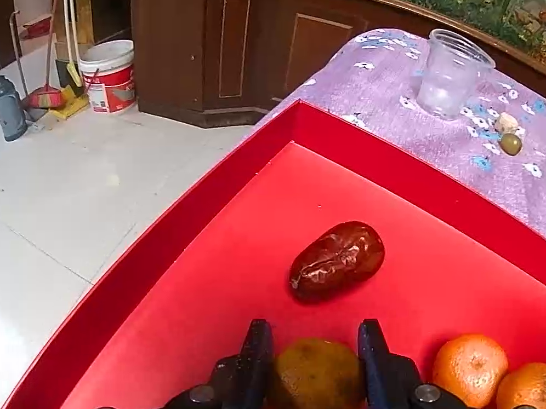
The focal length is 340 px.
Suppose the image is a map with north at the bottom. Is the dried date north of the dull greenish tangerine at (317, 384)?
no

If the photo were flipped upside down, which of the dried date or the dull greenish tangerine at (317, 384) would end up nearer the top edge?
the dull greenish tangerine

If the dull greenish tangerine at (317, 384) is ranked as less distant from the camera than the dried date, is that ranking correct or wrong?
correct

